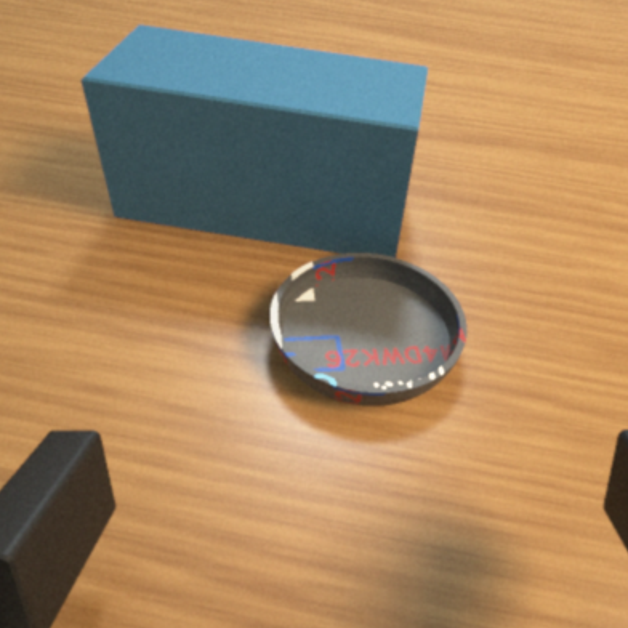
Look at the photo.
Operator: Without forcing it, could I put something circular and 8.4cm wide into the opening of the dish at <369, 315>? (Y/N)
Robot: N.
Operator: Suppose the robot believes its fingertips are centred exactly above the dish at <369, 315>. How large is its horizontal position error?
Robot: 6.4cm.
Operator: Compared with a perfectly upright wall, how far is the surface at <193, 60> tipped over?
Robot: 90 deg.
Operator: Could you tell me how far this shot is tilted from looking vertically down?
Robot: 46 deg.
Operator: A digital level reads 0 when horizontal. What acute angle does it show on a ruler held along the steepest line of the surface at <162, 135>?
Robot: 90 deg.
